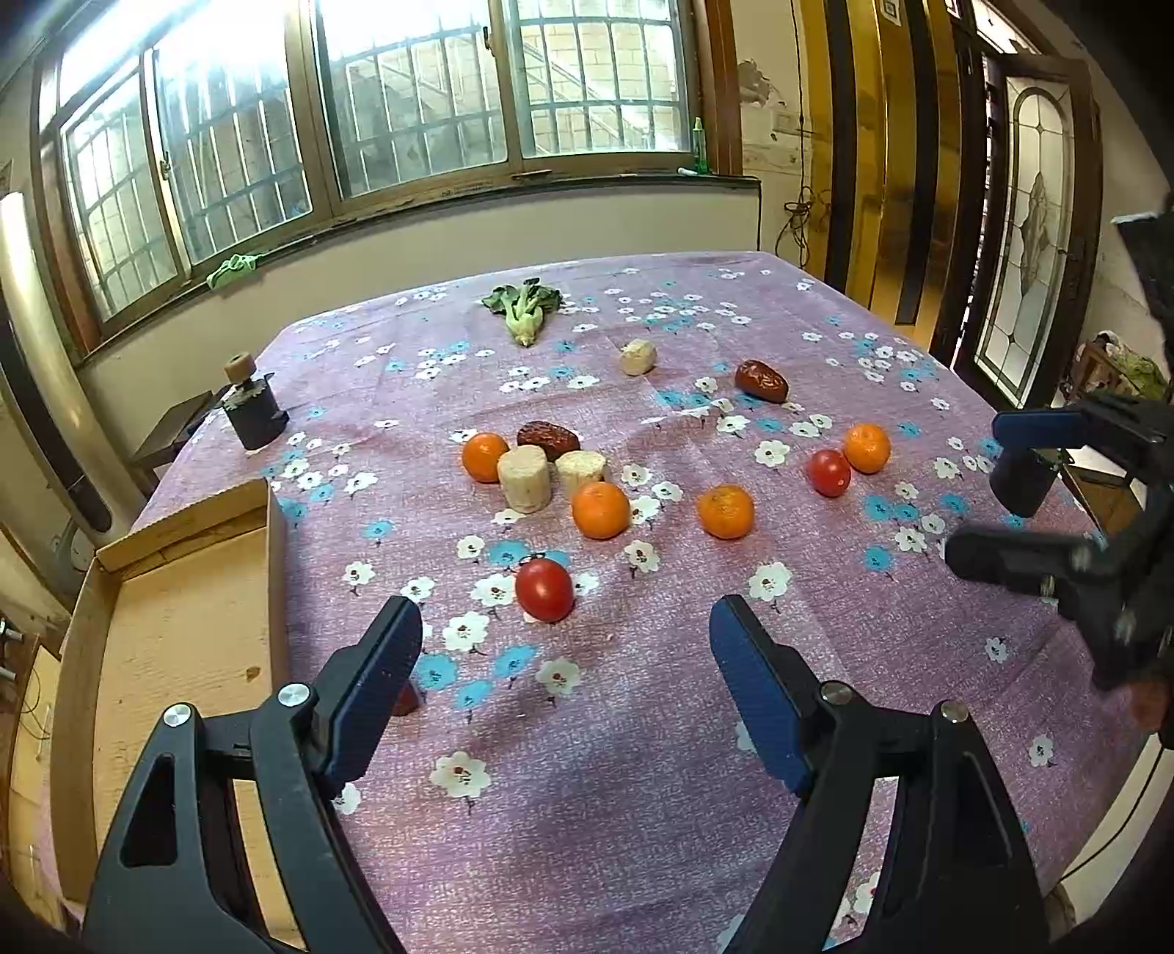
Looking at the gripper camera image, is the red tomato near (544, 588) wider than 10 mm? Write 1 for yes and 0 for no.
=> 1
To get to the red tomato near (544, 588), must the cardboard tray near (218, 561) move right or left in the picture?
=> right
